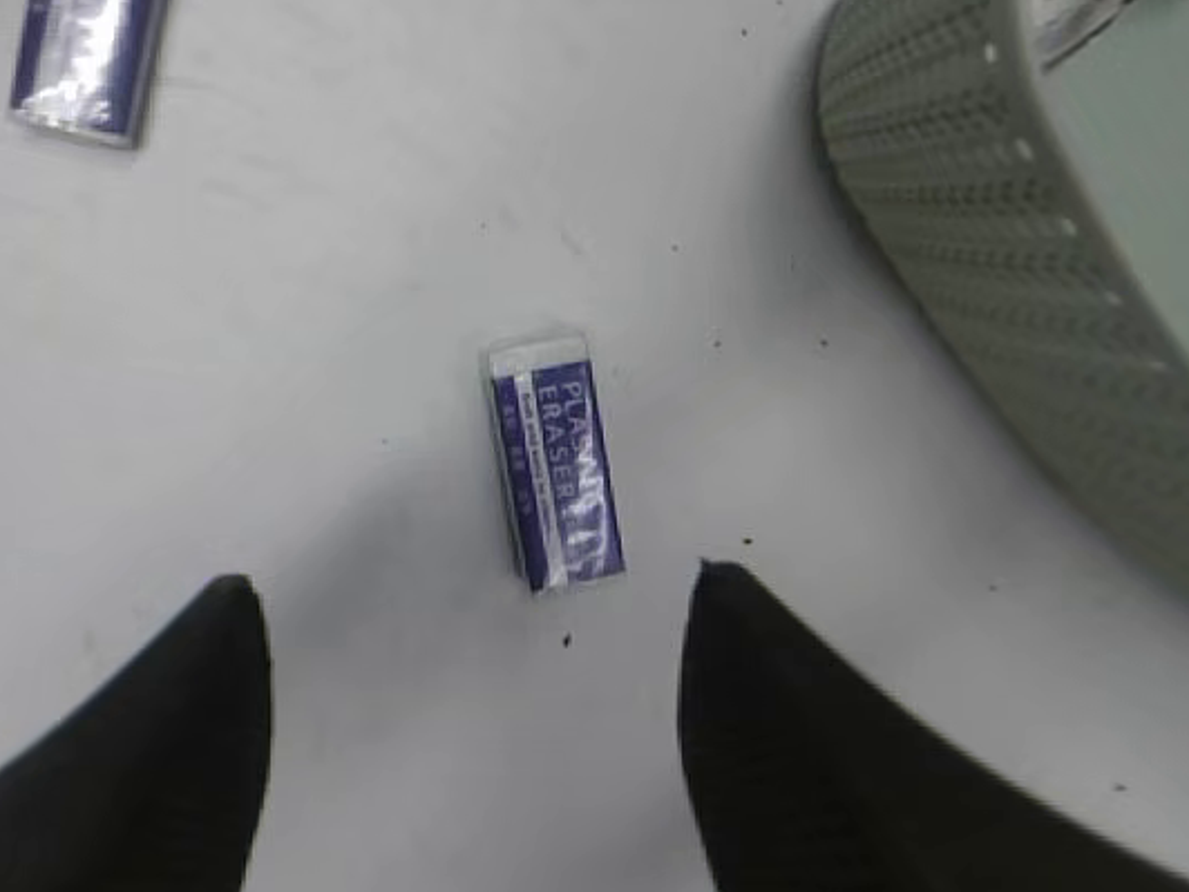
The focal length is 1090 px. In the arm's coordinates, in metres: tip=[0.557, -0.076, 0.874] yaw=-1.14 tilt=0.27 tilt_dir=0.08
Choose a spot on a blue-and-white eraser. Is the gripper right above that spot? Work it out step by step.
Blue-and-white eraser: at (541, 381)
Spot straight below the gripper: (427, 467)
Offset right in the picture ≈ 0.024 m
Offset up in the picture ≈ 0.018 m
Picture right, in the arm's axes = (cos(yaw), sin(yaw)) = (cos(-1.14), sin(-1.14)) = (0.418, -0.909)
Picture up, in the arm's axes = (-sin(yaw), cos(yaw)) = (0.909, 0.418)
Move = offset right × picture right + offset up × picture up = 0.024 × (0.418, -0.909) + 0.018 × (0.909, 0.418) = (0.026, -0.014) m
Target = tip + move = (0.557, -0.076) + (0.026, -0.014) = (0.583, -0.090) m
Distance to move = √(0.026² + (-0.014)²) = 0.030 m
Lined up (within 0.02 m)? 0.030 ≥ 0.02, so no
